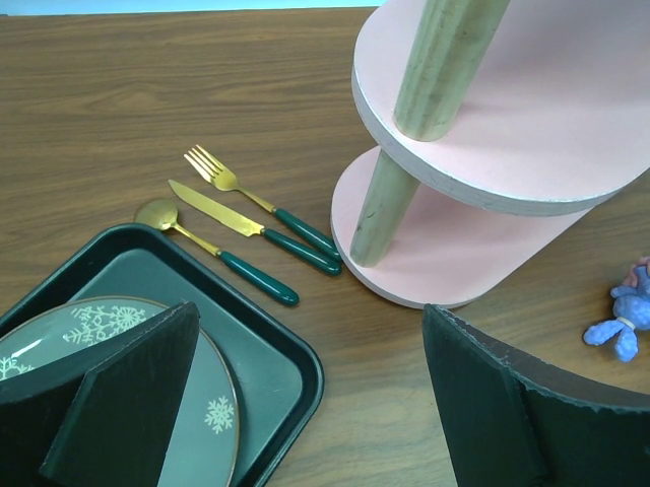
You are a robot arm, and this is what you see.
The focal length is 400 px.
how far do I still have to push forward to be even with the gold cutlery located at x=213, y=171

24.8 centimeters

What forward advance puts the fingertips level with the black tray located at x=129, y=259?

15.1 centimeters

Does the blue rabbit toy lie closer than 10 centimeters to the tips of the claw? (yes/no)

no

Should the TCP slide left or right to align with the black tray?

left

